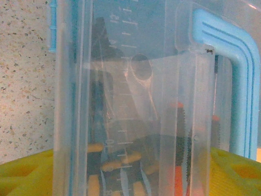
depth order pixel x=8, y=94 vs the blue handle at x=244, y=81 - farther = pixel x=8, y=94
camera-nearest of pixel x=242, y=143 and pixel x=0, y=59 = pixel x=242, y=143
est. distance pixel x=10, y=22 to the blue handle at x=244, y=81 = 201 mm
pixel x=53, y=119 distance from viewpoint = 166 mm
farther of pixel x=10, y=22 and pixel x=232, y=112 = pixel x=10, y=22
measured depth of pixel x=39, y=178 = 65 mm
